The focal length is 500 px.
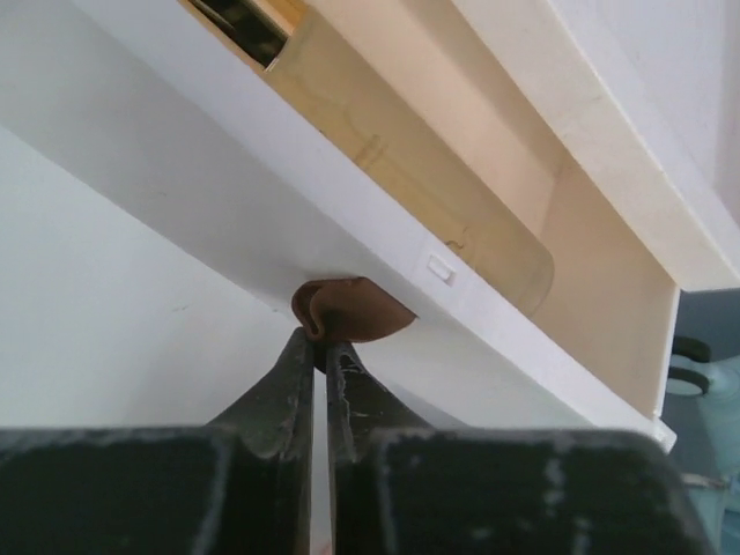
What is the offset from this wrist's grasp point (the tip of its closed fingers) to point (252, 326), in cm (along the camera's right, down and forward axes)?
(-6.4, 1.5, 17.9)

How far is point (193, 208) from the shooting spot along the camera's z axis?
4.94 inches

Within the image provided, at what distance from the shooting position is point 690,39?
0.686 ft

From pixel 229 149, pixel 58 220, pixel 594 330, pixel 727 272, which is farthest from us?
pixel 58 220

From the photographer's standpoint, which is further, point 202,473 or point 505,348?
point 505,348

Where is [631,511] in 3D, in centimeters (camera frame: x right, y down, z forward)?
(1.6, 1.5, 3.2)

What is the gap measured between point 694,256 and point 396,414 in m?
0.153

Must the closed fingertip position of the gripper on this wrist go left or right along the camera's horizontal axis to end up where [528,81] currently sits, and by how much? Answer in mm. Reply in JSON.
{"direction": "right", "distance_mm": 63}

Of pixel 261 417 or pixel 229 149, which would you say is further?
pixel 229 149

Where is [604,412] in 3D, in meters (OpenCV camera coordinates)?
(0.080, 0.046, 0.178)

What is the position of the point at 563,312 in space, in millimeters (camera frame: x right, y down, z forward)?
(90, 17, 242)

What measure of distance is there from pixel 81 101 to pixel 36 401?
206 mm

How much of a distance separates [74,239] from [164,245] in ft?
0.165

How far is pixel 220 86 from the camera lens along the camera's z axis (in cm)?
9.7

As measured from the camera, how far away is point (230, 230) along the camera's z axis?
0.129 m

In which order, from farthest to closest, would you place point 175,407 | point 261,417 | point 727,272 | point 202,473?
point 175,407
point 727,272
point 261,417
point 202,473

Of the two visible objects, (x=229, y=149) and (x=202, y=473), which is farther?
(x=229, y=149)

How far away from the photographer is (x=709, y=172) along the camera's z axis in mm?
206

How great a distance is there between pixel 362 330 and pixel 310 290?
18 mm

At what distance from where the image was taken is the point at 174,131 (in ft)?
0.337

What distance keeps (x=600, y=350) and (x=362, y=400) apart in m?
0.168

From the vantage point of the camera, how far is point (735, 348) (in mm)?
650

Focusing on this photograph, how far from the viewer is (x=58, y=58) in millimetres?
93

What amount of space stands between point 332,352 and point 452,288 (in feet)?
0.119

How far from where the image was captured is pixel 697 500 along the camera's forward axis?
0.505 m

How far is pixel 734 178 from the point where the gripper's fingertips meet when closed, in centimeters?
17.8

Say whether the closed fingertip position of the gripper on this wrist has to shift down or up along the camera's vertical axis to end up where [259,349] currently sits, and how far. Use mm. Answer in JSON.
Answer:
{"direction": "down", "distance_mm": 30}
